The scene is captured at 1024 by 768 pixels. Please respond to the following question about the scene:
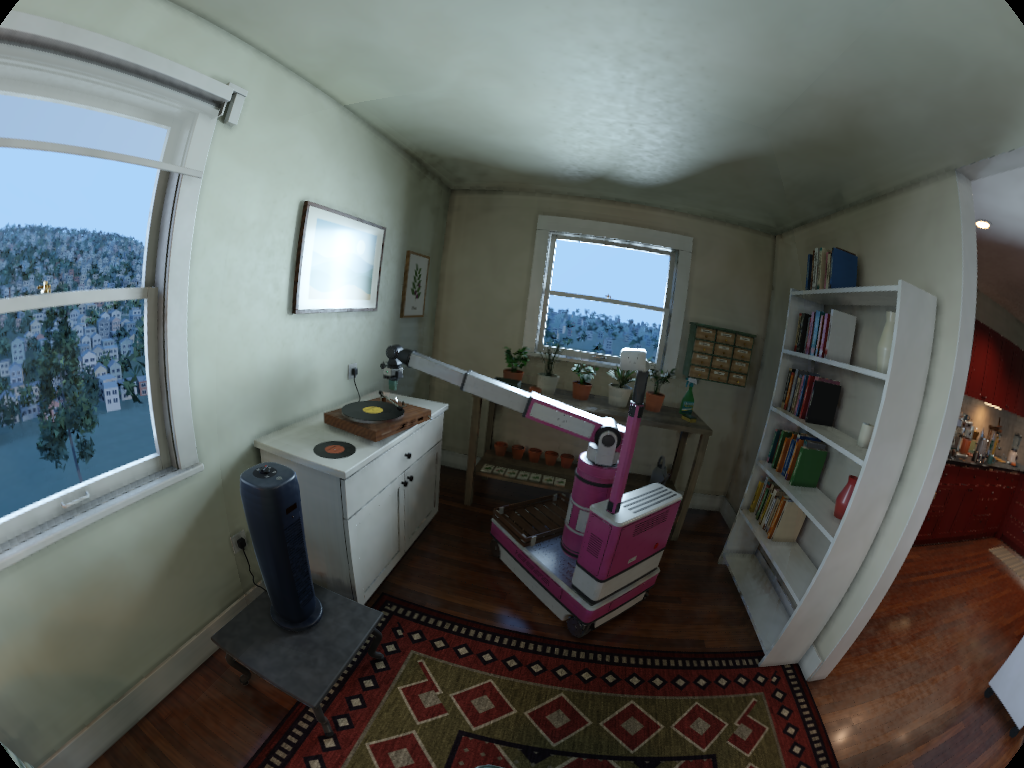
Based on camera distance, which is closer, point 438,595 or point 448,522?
point 438,595

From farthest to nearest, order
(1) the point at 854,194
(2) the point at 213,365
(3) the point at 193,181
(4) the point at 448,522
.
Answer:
(4) the point at 448,522, (1) the point at 854,194, (2) the point at 213,365, (3) the point at 193,181

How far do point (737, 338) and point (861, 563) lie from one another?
1.800 m

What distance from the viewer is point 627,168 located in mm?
1890

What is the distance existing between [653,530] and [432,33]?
6.956 feet

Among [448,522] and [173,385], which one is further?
[448,522]

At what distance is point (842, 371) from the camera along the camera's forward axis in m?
1.476

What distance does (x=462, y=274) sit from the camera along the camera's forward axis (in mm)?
2908

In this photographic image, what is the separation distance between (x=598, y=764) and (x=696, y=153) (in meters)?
2.645

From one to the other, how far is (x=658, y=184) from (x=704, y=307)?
102.4cm

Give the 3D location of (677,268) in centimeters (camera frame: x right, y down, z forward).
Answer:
(124.1, -86.6, 255.1)

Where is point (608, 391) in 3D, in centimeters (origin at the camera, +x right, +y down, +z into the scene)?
(74.5, 5.8, 284.8)

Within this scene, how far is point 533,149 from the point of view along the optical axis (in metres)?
1.839

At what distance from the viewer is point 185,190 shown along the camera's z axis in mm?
739

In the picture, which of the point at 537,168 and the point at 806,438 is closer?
the point at 806,438

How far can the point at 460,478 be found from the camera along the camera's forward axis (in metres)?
3.043

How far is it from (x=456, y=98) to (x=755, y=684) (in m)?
2.987

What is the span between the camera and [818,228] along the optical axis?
5.602ft

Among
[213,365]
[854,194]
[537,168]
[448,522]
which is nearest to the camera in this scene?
[213,365]

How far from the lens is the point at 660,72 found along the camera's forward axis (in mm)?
914

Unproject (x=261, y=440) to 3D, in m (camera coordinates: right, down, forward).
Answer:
(-1.026, 0.231, 1.297)

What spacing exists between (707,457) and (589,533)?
1843mm

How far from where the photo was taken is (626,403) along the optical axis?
8.350 feet
